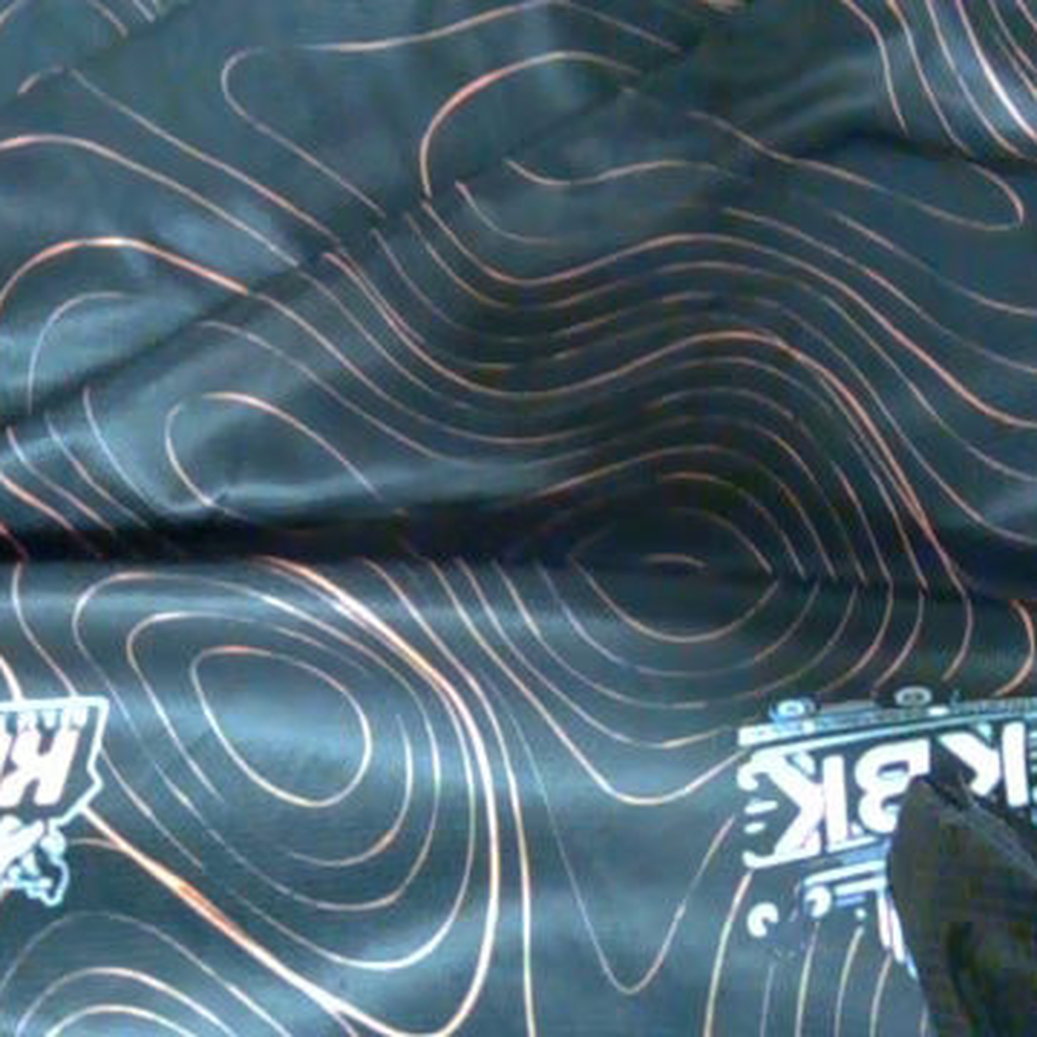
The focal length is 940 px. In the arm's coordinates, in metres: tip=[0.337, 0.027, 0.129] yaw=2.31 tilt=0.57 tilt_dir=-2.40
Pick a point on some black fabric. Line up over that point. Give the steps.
Black fabric: at (453, 393)
Going straight down, the gripper lands at: (426, 736)
Gap right in the image ≈ 0.007 m
Gap up in the image ≈ 0.087 m
Image right, in the arm's axes = (cos(yaw), sin(yaw)) = (cos(2.31), sin(2.31)) = (-0.674, 0.739)
Image up, in the arm's axes = (-sin(yaw), cos(yaw)) = (-0.739, -0.674)
Move = gap right · image right + gap up · image up = 0.007 · (-0.674, 0.739) + 0.087 · (-0.739, -0.674) = (-0.069, -0.053) m
Target = tip + move = (0.337, 0.027) + (-0.069, -0.053) = (0.268, -0.026) m
Length of the move = √((-0.069)² + (-0.053)²) = 0.087 m
Lined up already (within 0.02 m)? 0.087 ≥ 0.02, so no
